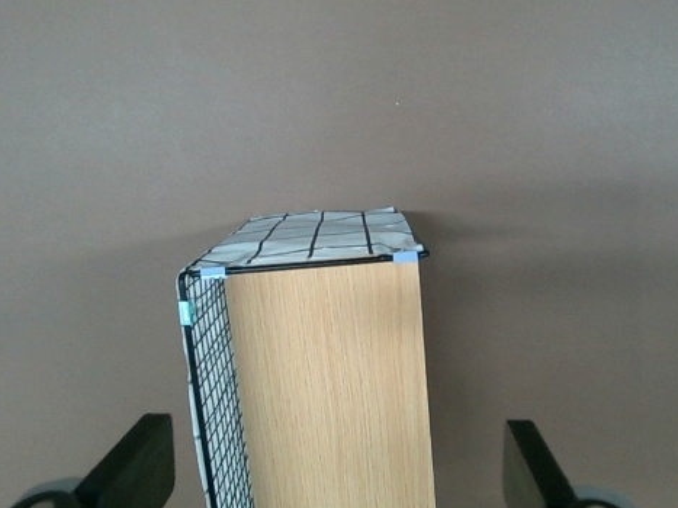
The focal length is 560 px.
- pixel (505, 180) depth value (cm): 54.0
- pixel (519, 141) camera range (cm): 53.3
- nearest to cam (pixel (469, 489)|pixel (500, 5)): pixel (500, 5)
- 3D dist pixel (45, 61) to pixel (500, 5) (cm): 43.0
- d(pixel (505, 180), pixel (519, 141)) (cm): 4.0
